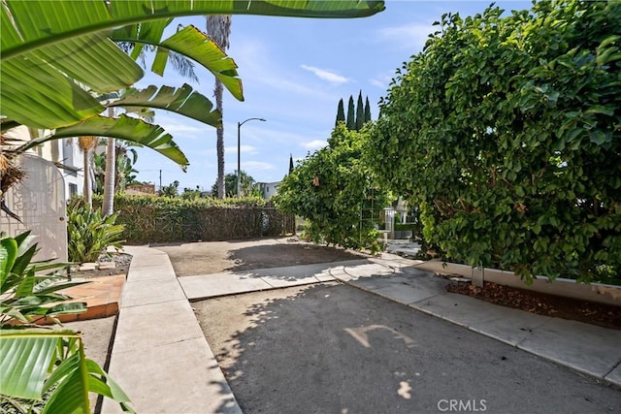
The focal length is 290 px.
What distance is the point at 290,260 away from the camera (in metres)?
8.34

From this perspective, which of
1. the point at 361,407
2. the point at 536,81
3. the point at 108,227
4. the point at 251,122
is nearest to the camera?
the point at 361,407

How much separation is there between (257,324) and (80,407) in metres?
3.08

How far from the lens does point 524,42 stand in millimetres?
3705

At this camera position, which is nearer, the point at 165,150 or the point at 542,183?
the point at 165,150

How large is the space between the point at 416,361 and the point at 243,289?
3.34 meters

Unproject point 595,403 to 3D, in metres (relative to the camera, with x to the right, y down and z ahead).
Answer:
(2.35, 1.62, 2.38)

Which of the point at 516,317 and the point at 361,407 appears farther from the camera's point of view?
the point at 516,317

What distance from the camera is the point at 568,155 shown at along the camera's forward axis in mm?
3207

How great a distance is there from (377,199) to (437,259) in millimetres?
2795

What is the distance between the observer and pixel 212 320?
4.09m

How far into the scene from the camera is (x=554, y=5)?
3.57 m

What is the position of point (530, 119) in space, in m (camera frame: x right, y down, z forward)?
(2.68, -1.06, 3.52)

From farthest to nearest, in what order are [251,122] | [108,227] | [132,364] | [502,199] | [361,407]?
1. [251,122]
2. [108,227]
3. [502,199]
4. [132,364]
5. [361,407]

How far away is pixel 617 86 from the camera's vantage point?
290 cm

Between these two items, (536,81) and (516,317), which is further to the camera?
(516,317)

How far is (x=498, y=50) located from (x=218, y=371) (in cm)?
499

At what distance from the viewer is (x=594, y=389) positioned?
257 cm

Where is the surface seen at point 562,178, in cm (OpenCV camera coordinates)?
(299, -33, 344)

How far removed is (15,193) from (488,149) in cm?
721

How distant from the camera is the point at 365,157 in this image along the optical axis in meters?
6.29

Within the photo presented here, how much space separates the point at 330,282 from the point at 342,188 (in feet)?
13.7

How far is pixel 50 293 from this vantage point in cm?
222
